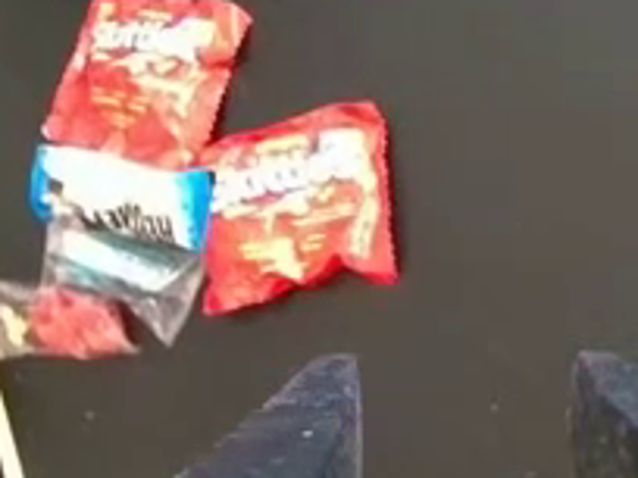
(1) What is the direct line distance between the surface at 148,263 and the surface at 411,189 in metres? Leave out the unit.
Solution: 0.11
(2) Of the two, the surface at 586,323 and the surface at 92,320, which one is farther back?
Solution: surface at 92,320
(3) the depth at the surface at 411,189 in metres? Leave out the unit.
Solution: 0.37
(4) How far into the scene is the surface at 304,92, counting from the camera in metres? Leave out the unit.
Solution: 0.40
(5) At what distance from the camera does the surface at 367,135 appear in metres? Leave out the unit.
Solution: 0.37
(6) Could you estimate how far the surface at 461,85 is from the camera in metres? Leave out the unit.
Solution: 0.37
